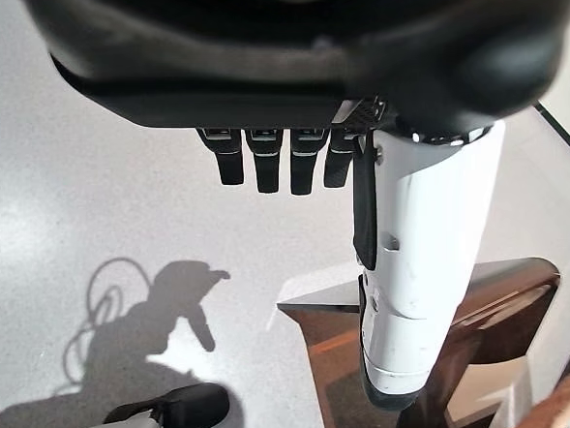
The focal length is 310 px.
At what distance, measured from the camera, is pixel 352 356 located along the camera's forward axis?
627mm

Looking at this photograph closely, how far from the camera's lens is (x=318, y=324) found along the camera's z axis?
0.63 m

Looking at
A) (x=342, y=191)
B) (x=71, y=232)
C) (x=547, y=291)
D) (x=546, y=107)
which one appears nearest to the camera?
(x=547, y=291)

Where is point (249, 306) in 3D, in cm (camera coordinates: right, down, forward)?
(-6.9, 17.9, 60.8)

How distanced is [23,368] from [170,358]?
0.665 feet

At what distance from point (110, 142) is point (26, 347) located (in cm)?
39.5

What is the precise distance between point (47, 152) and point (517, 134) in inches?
61.25

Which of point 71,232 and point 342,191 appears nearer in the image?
point 71,232

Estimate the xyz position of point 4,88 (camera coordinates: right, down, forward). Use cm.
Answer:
(-56.8, -25.4, 63.6)

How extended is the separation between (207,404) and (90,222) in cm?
37.7

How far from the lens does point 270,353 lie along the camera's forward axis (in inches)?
22.98

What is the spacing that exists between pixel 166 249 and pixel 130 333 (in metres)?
0.15

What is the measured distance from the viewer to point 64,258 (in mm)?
541

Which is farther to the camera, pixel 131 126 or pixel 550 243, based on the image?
pixel 550 243

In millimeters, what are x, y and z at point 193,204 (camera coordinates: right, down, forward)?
(-193, -19, 658)

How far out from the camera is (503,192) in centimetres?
106.6

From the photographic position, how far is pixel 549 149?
4.276 ft

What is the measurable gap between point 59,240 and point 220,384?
37.2 cm

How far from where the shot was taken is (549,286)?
0.40 metres

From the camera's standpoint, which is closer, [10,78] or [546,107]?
[10,78]

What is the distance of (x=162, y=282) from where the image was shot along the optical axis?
0.57 m

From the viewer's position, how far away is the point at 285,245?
0.70 meters

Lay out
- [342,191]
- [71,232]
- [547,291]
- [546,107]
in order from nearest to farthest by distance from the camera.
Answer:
[547,291] → [71,232] → [342,191] → [546,107]
